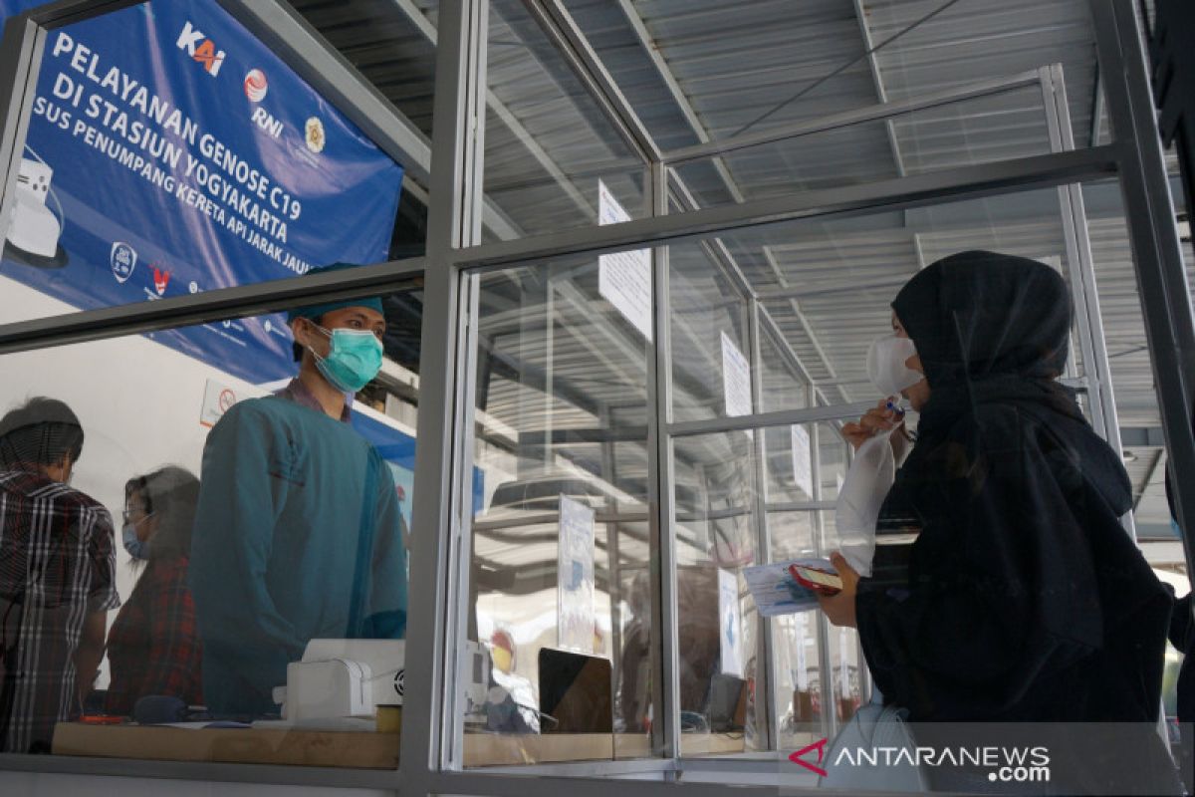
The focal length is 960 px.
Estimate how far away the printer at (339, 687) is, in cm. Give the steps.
Endpoints: (274, 692), (403, 692)
Real size: about 18.3 cm
Apparent size = 403 - 274 = 129 px
Depth = focal length * real size / apparent size = 960 * 18.3 / 129 = 136.2 cm
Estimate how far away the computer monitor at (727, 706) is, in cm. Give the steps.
Endpoints: (729, 673), (725, 733)
Real size: about 11.8 cm
Apparent size = sqrt((729 - 725)^2 + (733 - 673)^2) = 60 px
Depth = focal length * real size / apparent size = 960 * 11.8 / 60 = 188.8 cm
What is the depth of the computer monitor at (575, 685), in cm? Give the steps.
Endpoints: (575, 652), (575, 734)
Real size: about 15.0 cm
Apparent size = 734 - 652 = 82 px
Depth = focal length * real size / apparent size = 960 * 15.0 / 82 = 175.6 cm
